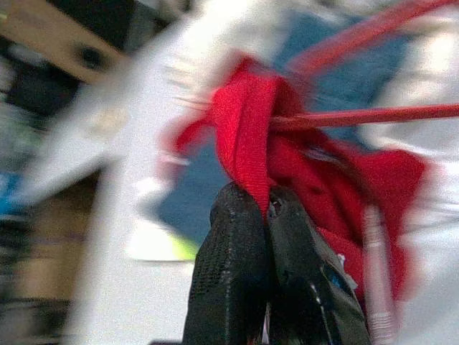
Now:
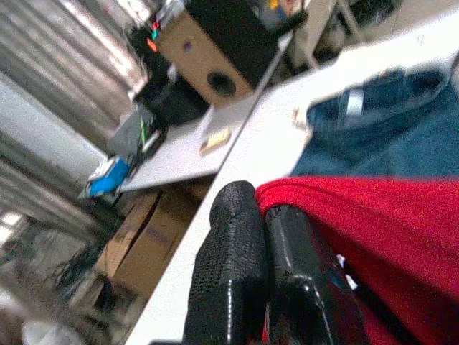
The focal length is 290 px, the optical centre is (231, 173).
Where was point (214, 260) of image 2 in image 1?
on the gripper
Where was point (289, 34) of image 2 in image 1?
out of view
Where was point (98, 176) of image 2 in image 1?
out of view
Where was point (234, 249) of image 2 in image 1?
on the gripper
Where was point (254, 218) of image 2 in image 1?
on the gripper
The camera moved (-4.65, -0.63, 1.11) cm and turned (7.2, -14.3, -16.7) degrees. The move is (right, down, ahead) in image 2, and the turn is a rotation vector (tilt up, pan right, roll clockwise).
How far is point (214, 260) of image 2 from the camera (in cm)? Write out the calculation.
Same point in image 1: it moves with the camera, so can't triangulate
Depth: about 6.2 cm
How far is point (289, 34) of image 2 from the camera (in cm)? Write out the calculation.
Same point in image 1: out of view, so can't triangulate
Depth: about 107.4 cm
